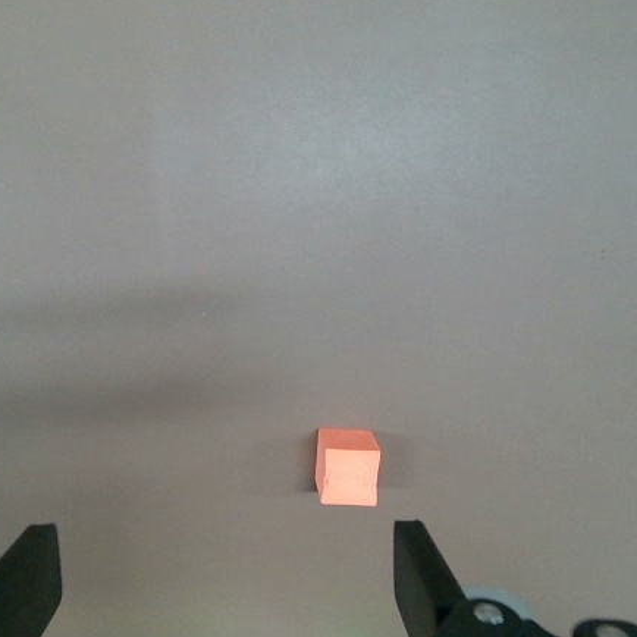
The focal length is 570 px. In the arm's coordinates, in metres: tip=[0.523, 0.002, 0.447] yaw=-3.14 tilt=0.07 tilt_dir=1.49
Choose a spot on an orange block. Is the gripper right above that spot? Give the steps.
Orange block: at (347, 452)
Where the gripper would land: (253, 298)
Offset right in the picture ~ 0.095 m
Offset up in the picture ~ -0.151 m
Picture right, in the arm's axes = (cos(yaw), sin(yaw)) = (cos(-3.14), sin(-3.14)) = (-1.000, -0.002)
Picture up, in the arm's axes = (-sin(yaw), cos(yaw)) = (0.002, -1.000)
Move = offset right * picture right + offset up * picture up = 0.095 * (-1.000, -0.002) + (-0.151) * (0.002, -1.000) = (-0.095, 0.151) m
Target = tip + move = (0.523, 0.002) + (-0.095, 0.151) = (0.428, 0.153) m
Length of the move = sqrt((-0.095)**2 + 0.151**2) = 0.178 m
Lined up (within 0.02 m)? 0.178 >= 0.02, so no
